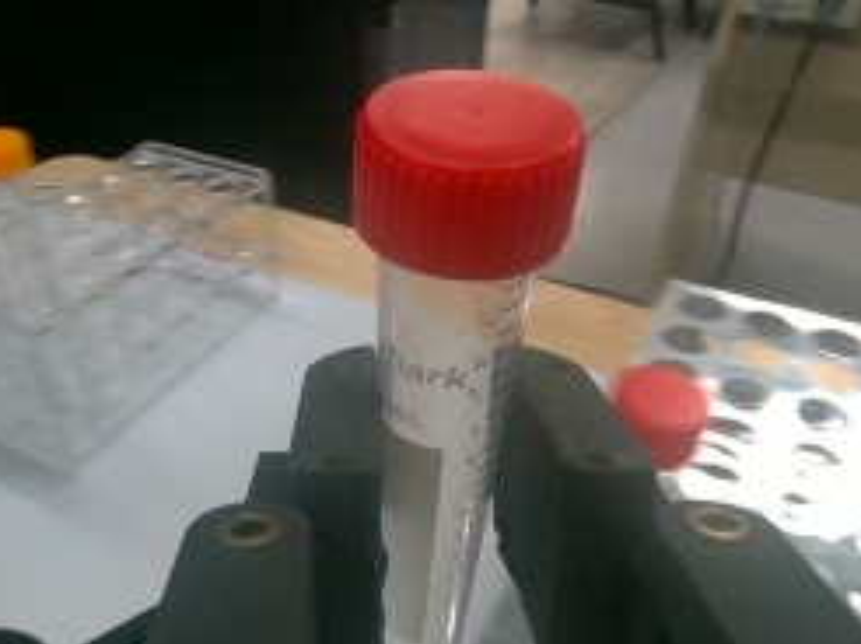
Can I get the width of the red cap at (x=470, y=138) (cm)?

1.8 cm.

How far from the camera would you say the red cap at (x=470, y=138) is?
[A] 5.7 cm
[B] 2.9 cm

A

